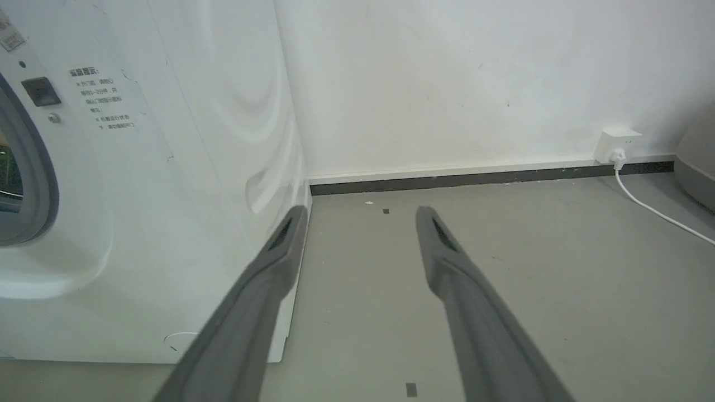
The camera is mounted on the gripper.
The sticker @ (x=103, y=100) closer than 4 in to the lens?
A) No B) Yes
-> A)
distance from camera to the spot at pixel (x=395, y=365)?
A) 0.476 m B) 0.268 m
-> A)
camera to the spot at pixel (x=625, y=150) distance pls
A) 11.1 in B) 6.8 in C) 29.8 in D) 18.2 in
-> C)
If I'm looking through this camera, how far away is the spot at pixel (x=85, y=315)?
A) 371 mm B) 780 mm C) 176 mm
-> A)
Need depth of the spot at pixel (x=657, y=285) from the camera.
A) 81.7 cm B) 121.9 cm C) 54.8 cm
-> C)
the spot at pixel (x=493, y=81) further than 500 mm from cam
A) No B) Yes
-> B)
